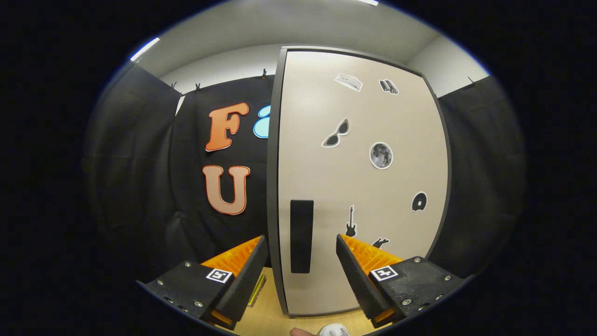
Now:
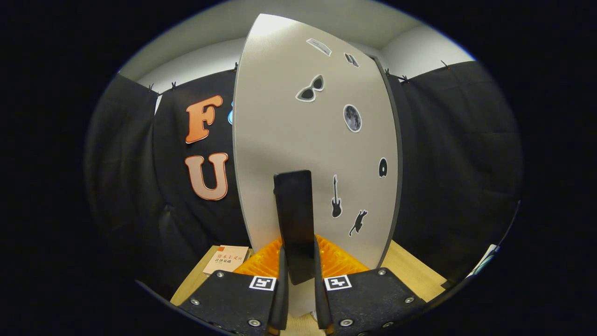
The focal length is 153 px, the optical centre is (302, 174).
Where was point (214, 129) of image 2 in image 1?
[237, 139]
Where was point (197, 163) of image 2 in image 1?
[215, 174]
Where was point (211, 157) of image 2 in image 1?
[231, 170]
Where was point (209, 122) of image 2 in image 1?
[232, 131]
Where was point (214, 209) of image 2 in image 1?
[228, 223]
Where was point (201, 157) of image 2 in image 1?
[220, 168]
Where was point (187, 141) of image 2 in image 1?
[207, 148]
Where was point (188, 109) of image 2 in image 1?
[211, 114]
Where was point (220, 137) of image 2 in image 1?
[243, 149]
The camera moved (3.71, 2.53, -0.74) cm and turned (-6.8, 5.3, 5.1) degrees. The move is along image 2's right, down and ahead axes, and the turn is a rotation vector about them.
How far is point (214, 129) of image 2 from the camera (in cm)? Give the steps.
Same point in image 1: (237, 139)
Lens distortion: too large to triangulate
Depth by eye ~ 62.6 cm
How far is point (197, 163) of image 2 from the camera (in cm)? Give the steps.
Same point in image 1: (215, 174)
Lens distortion: too large to triangulate
Depth by eye ~ 63.1 cm
